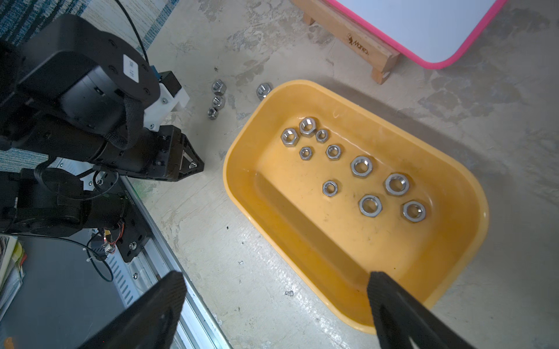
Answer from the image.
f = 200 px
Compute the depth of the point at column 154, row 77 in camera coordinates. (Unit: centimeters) 17.8 cm.
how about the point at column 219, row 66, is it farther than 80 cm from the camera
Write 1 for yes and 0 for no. 0
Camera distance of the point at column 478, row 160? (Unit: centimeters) 21.5 cm.
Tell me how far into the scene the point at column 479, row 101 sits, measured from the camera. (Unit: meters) 0.225 m.
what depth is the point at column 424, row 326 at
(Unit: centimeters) 6.3 cm.
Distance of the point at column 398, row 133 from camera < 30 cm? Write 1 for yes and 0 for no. 1
